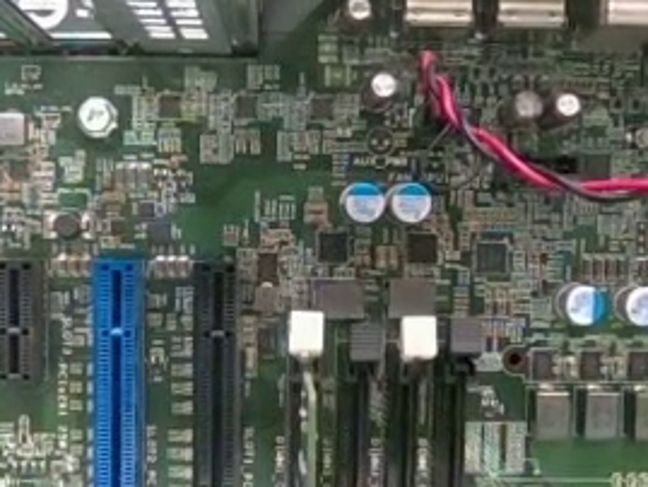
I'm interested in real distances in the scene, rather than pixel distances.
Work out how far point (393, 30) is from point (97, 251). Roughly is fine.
Straight line: 0.08 m.
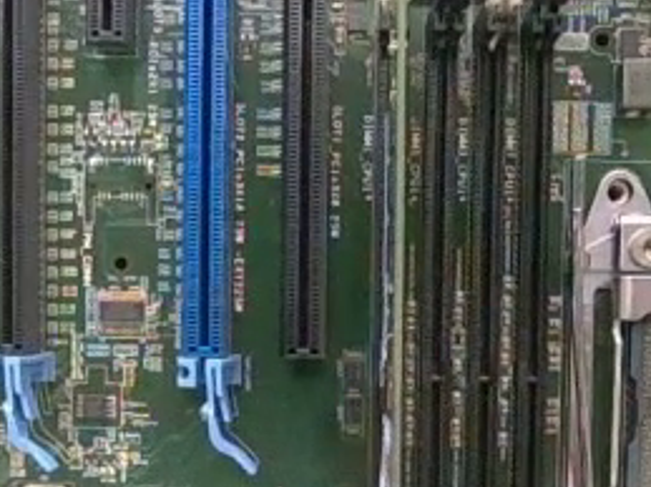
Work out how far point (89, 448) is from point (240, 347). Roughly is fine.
Straight line: 0.04 m.
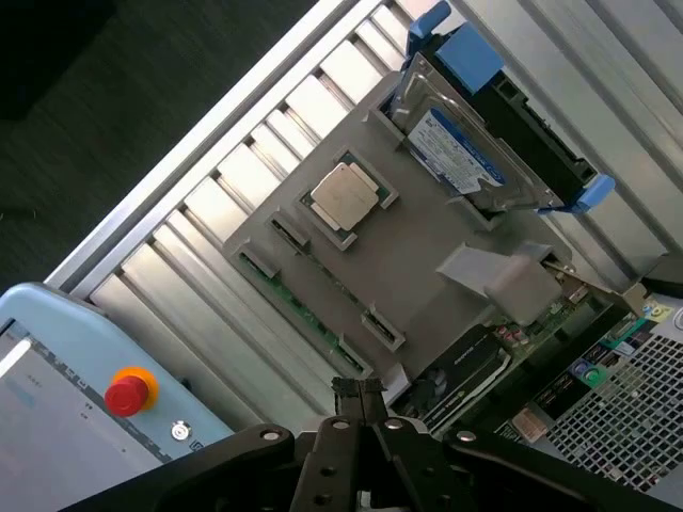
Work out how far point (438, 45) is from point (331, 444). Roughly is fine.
Straight line: 0.18 m.
